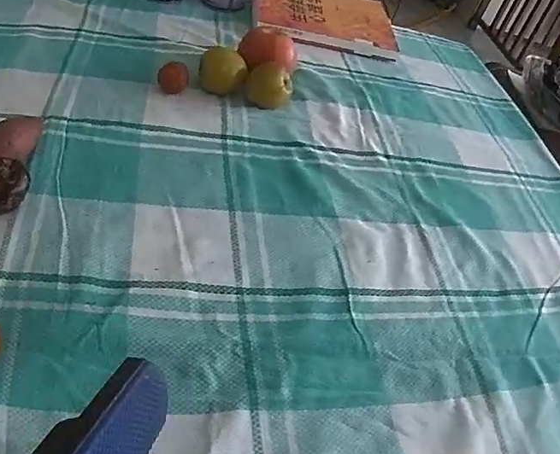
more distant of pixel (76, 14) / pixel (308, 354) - pixel (76, 14)
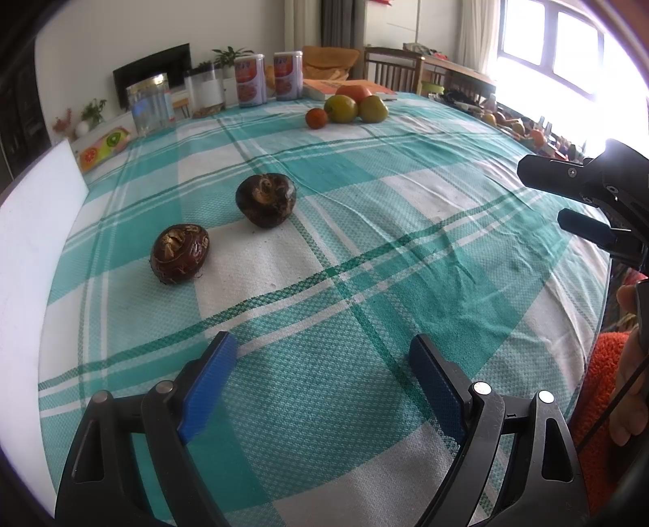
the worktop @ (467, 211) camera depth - 20 cm
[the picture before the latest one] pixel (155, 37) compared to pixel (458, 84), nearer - pixel (155, 37)
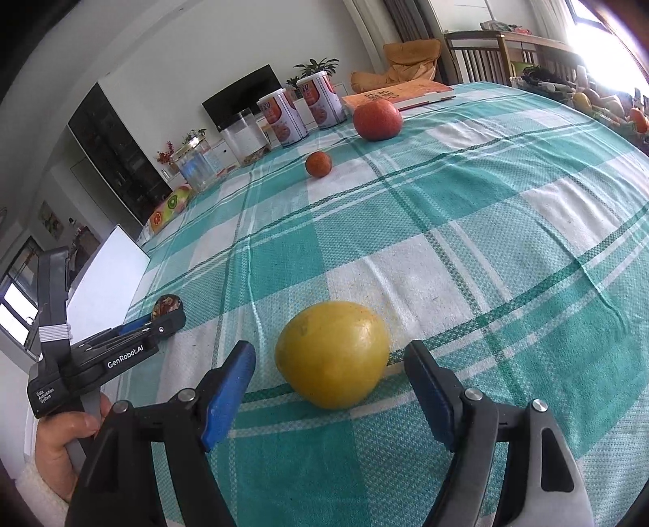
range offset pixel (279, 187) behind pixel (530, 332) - 23 cm
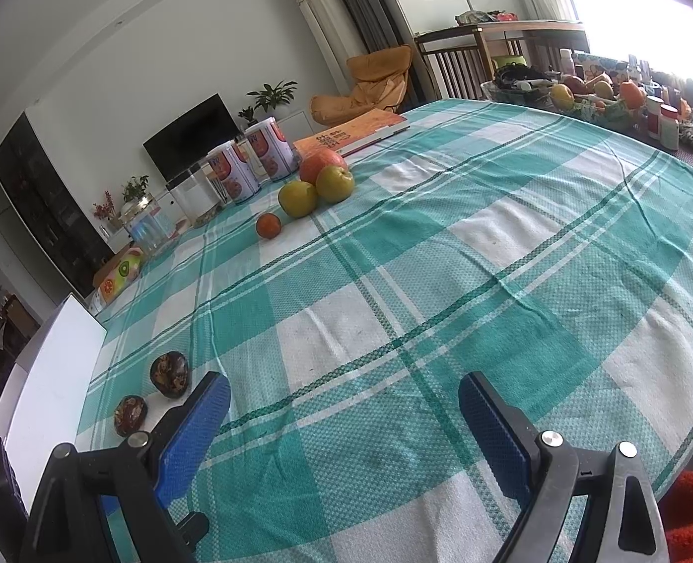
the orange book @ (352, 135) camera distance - 52 cm
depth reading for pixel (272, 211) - 45 cm
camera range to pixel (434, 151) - 39 cm
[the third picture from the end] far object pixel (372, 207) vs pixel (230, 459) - pixel (372, 207)
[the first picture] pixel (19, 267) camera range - 34 cm
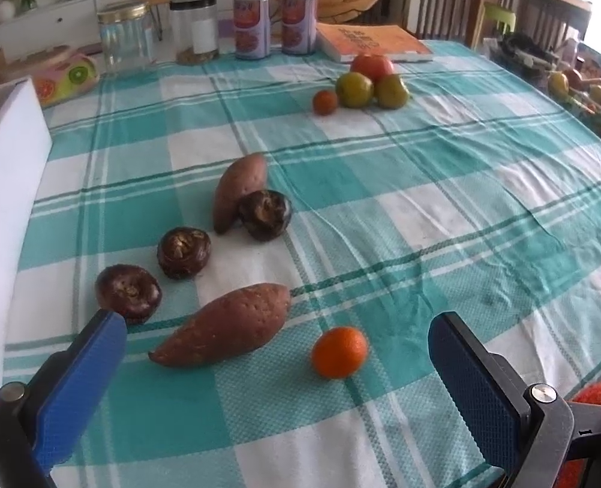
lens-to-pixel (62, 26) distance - 195 cm
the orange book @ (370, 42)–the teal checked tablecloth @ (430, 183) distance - 39 cm
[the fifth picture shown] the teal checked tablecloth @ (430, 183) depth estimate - 37 cm
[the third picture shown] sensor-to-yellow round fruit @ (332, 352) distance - 10 cm
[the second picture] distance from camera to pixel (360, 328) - 12 cm
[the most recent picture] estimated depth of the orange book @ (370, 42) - 60 cm
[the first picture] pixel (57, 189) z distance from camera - 39 cm
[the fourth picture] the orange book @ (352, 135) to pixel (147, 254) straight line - 49 cm
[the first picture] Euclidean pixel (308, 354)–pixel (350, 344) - 3 cm
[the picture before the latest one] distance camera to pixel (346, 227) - 33 cm
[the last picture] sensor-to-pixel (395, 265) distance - 29 cm
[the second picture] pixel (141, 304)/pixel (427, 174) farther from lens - pixel (427, 174)
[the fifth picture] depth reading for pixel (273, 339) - 24 cm
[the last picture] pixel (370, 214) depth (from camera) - 33 cm
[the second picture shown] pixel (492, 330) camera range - 12 cm
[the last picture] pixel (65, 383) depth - 7 cm
